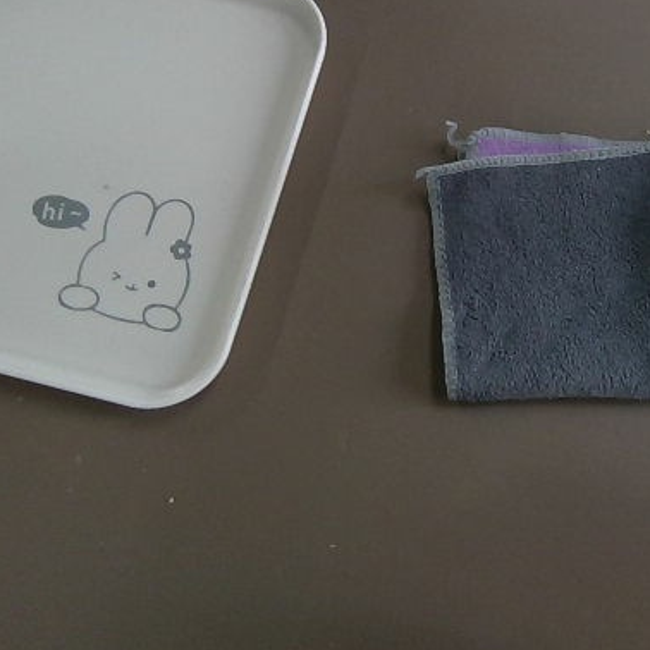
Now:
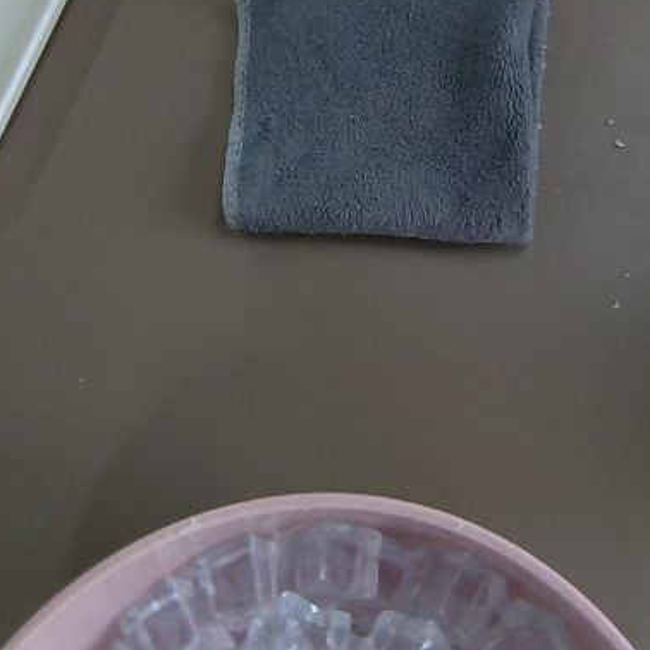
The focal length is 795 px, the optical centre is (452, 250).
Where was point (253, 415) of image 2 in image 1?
[488, 570]
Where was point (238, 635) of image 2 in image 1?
out of view
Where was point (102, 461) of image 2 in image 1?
[360, 622]
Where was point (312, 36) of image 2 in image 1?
[500, 220]
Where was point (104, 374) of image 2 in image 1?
[351, 541]
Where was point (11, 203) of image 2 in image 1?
[249, 389]
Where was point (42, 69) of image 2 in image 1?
[260, 263]
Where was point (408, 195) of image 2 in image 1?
[605, 361]
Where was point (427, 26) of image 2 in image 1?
[599, 203]
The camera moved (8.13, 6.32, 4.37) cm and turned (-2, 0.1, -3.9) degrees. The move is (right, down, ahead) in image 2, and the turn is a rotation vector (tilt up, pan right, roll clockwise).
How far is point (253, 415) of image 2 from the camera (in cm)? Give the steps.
In image 1: (488, 570)
Lens distortion: small
Corrected for the turn = (488, 570) rotated by (2, -0.1, 3.9) degrees = (466, 540)
Disparity in x = 466 - 253 = 213 px
Pixels from centre = 466 - 452 = 14 px
Depth = (focal length * move right - pixels from centre * move ahead) / disparity = (795 * 8.13 - 14 * 4.37) / 213 = (6463.35 - 61.18) / 213 = 6402.17 / 213 = 30.1 cm
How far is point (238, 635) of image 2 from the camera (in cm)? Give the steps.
In image 1: out of view, so can't triangulate
Depth: about 22.6 cm
